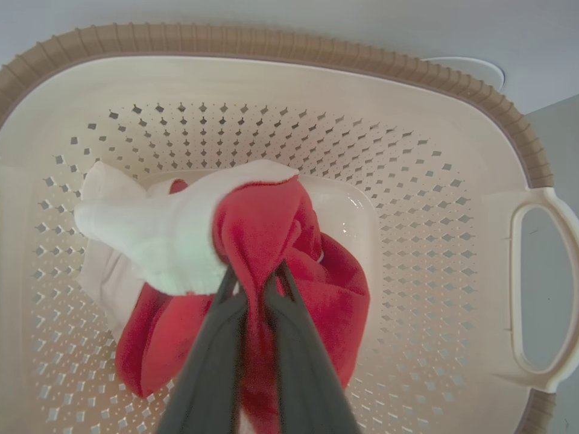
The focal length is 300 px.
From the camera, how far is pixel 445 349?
0.581ft

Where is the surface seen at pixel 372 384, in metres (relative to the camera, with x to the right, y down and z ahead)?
(0.055, 0.111, 0.192)

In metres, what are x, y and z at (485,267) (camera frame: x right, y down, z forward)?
(0.107, 0.028, 0.167)

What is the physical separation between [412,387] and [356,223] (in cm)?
11.9

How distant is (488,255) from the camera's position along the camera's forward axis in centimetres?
16.7

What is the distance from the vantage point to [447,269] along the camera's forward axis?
0.18 m

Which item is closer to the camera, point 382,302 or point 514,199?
point 514,199

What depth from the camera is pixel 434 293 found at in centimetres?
18.9

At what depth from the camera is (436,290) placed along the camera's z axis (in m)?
0.19

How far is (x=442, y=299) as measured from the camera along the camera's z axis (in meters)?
0.18

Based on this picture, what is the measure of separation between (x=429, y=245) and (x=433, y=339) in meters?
0.06

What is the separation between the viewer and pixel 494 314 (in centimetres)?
16.1

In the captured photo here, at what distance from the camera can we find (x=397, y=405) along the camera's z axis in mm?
177

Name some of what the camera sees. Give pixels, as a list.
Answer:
- cream perforated plastic basket [246, 79]

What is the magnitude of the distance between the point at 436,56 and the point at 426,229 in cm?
13.1

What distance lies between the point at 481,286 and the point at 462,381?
0.178 ft
